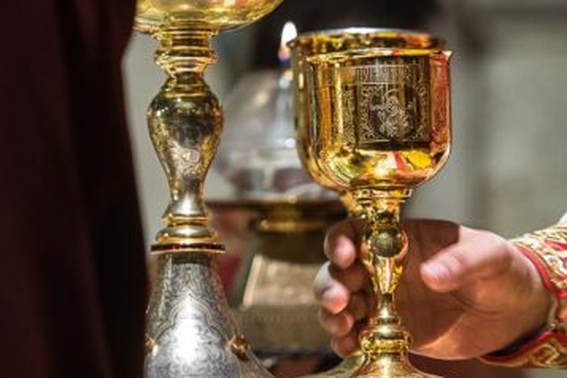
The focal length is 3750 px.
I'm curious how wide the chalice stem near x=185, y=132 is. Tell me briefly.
For the chalice stem near x=185, y=132, the width is 4 cm.
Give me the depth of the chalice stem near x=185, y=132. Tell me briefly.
The camera sees the chalice stem near x=185, y=132 at a depth of 204 cm.
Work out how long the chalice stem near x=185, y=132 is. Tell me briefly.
Measured along its longest side, the chalice stem near x=185, y=132 is about 13 cm.
